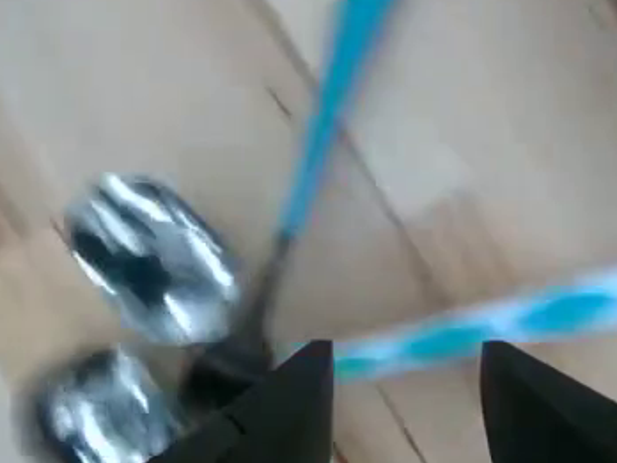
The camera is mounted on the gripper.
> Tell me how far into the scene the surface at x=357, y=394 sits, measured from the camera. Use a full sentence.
Looking through the camera, the surface at x=357, y=394 is about 17.3 cm away.
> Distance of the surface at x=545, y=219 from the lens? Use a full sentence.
The distance between the lens and the surface at x=545, y=219 is 16.7 cm.
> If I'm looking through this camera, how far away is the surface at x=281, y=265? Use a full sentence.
The surface at x=281, y=265 has a depth from the camera of 17.9 cm.
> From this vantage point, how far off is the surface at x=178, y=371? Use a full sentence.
The distance from the camera to the surface at x=178, y=371 comes out to 18.1 cm.
